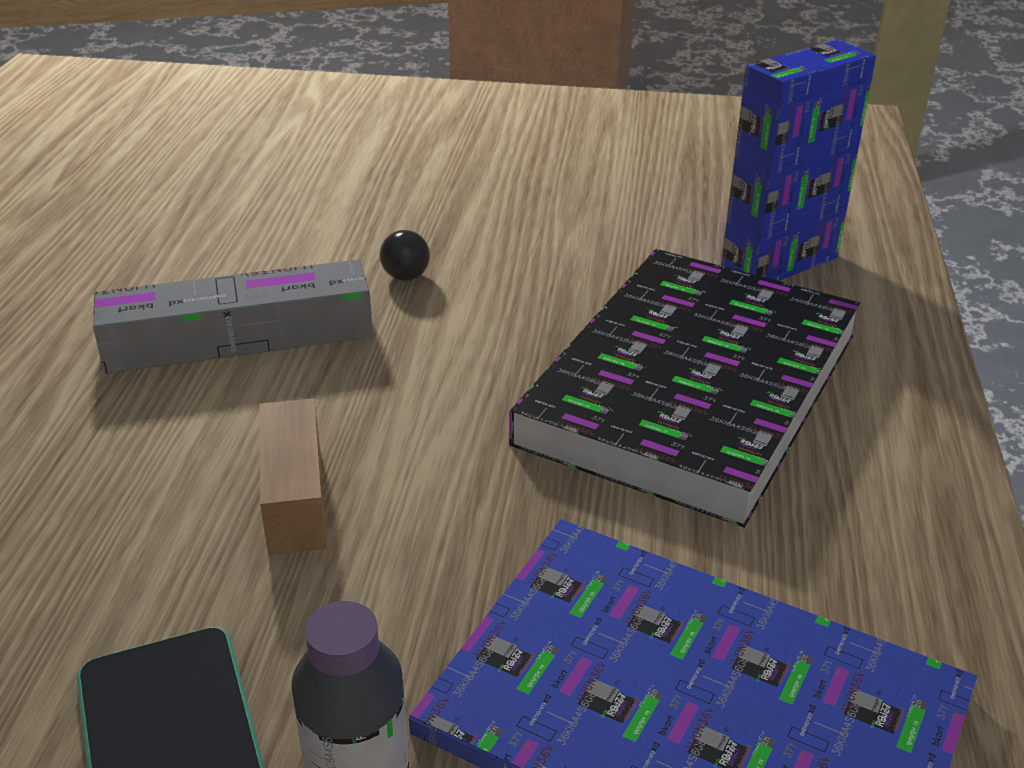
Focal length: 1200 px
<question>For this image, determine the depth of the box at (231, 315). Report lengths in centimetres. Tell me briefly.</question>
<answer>82.3 centimetres.</answer>
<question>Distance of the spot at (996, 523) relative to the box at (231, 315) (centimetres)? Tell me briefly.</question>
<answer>~50.8 centimetres</answer>
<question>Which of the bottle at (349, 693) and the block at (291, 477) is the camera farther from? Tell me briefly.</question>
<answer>It's the block.</answer>
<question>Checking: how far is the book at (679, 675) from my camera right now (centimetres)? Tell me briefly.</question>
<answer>Roughly 59.9 centimetres from the viewpoint.</answer>
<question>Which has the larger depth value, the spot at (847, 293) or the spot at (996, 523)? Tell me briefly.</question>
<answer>The spot at (847, 293), I'd say.</answer>
